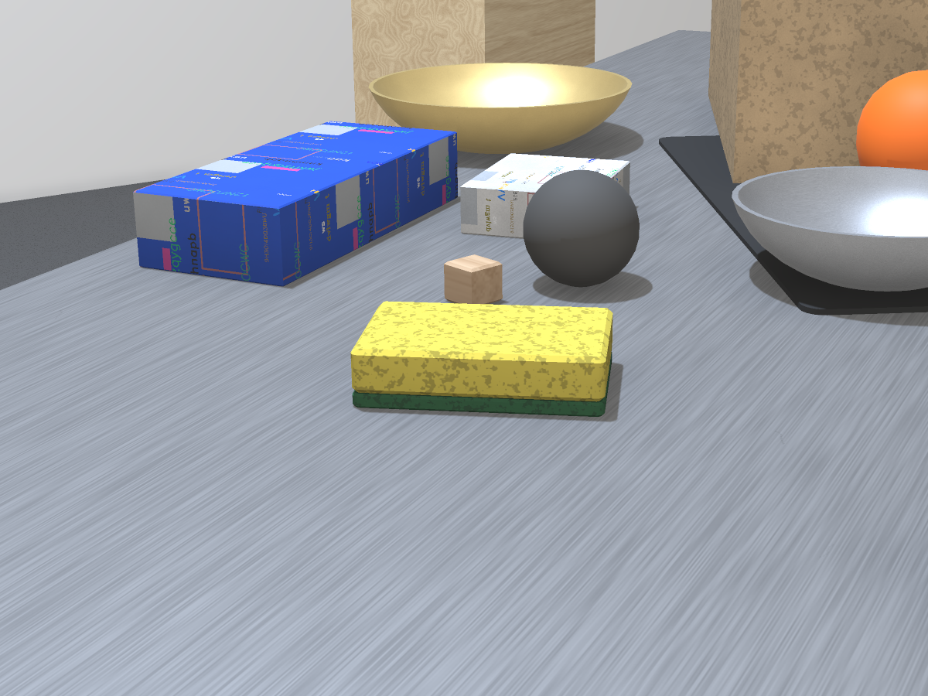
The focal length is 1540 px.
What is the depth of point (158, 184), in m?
0.799
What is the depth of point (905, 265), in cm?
69.7
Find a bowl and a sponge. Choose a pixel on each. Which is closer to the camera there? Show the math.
Bowl: at (502, 92), depth ≈ 114.7 cm
Sponge: at (484, 359), depth ≈ 59.5 cm
Compare the depths: 59.5 < 114.7
Closer: sponge
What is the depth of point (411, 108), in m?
1.010
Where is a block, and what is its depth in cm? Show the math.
Pixel: (473, 280)
Edge pixels: (444, 279), (502, 279)
Size in pixels = 502 - 444 = 58 px
Physical size ≈ 2.8 cm
Depth = focal length · physical size / size in pixels = 1540 · 2.8 / 58 = 74.3 cm
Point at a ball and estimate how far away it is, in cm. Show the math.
Pixel: (581, 228)
Edge pixels: (523, 228), (639, 228)
Size in pixels = 639 - 523 = 116 px
Physical size ≈ 5.5 cm
Depth = focal length · physical size / size in pixels = 1540 · 5.5 / 116 = 73.0 cm
